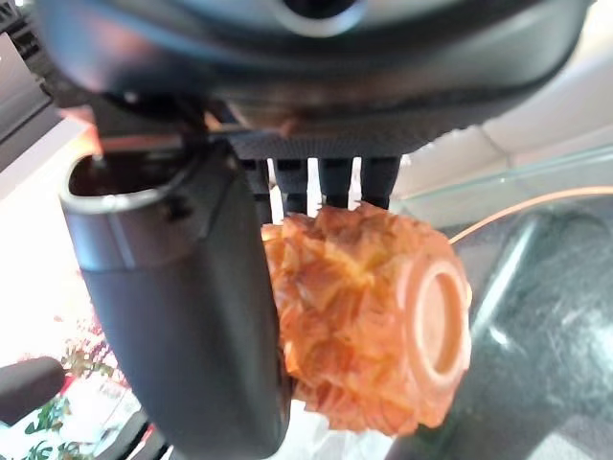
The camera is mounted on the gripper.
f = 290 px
> Which one's nearer, the spot at (x=299, y=362) or the spot at (x=258, y=166)?
The spot at (x=299, y=362) is in front.
> Which one's nearer, the spot at (x=292, y=304) or the spot at (x=266, y=268)?
The spot at (x=266, y=268) is in front.
> Which one's nearer, the spot at (x=585, y=35) or the spot at (x=437, y=238)?
The spot at (x=437, y=238) is in front.
> What's the straight distance from the spot at (x=359, y=296) over to the spot at (x=299, y=362)?
I get 0.029m.
> How far back from the lens is the spot at (x=359, y=296)?
The camera is 0.095m from the spot at (x=359, y=296).
> Between the spot at (x=258, y=166) and the spot at (x=437, y=238), how far is it?
Looks like 0.075m.
> Tell me how far it is between the spot at (x=585, y=35) and the spot at (x=266, y=268).
It comes to 0.512m.
